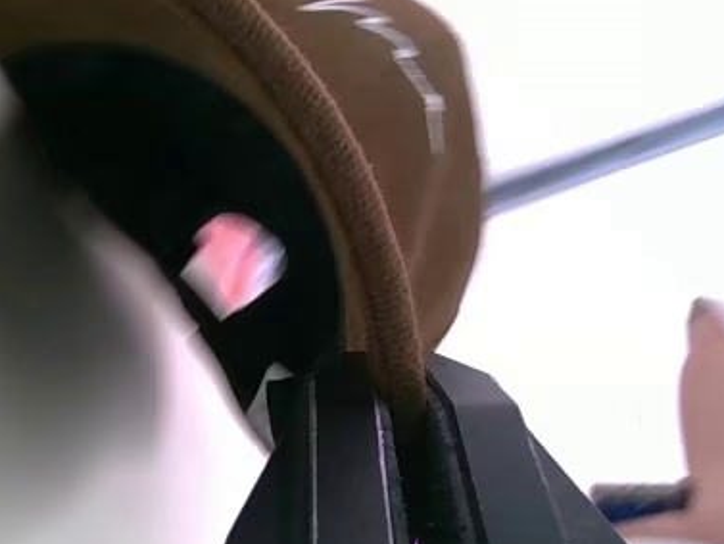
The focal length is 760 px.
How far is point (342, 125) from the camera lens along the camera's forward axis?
7.9 cm

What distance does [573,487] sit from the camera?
7.0 centimetres

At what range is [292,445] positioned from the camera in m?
0.073

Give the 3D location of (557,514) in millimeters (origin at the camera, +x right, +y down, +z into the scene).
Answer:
(17, 21, 66)

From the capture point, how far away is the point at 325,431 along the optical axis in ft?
0.241

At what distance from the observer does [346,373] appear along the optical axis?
3.25 inches

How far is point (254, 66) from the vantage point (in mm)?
76

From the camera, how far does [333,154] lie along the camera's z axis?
7.9 cm

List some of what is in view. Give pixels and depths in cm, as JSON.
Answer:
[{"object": "cap", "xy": [292, 93], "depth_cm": 7.7}]

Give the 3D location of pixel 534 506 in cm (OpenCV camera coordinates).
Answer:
(1.5, 2.0, 6.6)

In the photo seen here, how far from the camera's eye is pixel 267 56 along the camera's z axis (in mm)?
76
